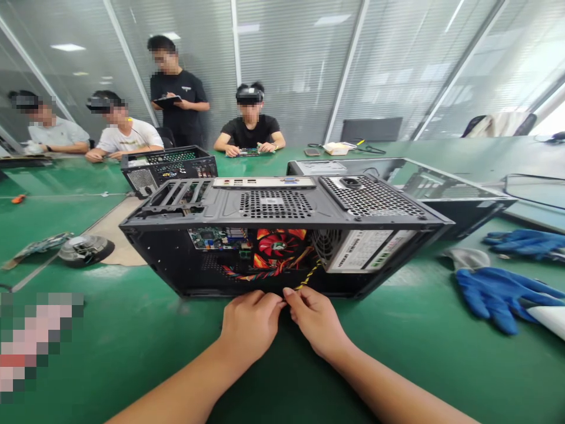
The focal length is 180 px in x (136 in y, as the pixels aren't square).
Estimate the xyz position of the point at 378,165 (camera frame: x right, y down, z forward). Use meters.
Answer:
(0.337, -0.229, 0.799)

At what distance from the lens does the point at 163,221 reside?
0.603 feet

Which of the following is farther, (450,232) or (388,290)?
(450,232)

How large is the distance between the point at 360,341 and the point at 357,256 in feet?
0.752

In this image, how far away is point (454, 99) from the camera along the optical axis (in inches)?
142.02

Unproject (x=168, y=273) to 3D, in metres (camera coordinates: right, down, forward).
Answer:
(-0.201, 0.146, 0.287)

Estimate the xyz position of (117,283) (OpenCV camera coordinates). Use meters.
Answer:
(-0.364, 0.212, 0.331)

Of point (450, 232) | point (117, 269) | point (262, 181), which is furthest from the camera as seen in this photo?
point (450, 232)

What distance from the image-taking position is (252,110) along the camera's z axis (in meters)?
1.308

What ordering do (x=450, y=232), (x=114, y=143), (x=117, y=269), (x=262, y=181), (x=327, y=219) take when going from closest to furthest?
1. (x=327, y=219)
2. (x=262, y=181)
3. (x=117, y=269)
4. (x=450, y=232)
5. (x=114, y=143)

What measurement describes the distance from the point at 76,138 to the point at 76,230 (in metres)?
1.898

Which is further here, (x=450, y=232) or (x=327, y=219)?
(x=450, y=232)

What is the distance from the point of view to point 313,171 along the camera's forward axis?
645 millimetres

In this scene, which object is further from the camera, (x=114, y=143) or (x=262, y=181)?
(x=114, y=143)

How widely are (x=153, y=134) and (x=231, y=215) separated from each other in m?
1.703

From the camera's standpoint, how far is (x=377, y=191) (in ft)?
0.965

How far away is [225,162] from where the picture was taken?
44.43 inches

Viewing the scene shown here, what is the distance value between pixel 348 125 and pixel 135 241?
6.159 ft

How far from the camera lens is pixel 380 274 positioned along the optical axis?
1.015 ft

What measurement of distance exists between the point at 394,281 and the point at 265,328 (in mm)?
324

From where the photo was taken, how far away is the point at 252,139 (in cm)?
153.6

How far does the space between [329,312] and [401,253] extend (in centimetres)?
15.6

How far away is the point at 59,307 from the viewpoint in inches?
9.97
